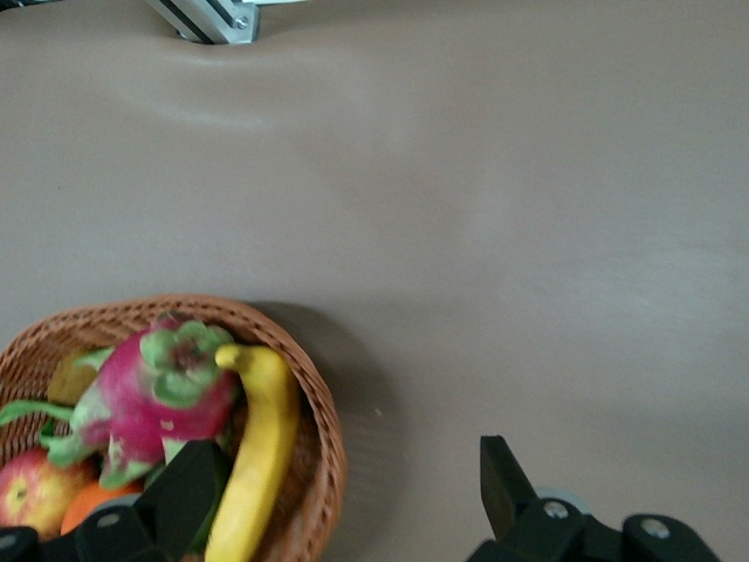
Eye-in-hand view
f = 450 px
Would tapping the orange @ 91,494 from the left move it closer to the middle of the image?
yes
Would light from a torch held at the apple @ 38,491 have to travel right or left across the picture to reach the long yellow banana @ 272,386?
right
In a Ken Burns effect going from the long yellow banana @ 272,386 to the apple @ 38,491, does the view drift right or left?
left
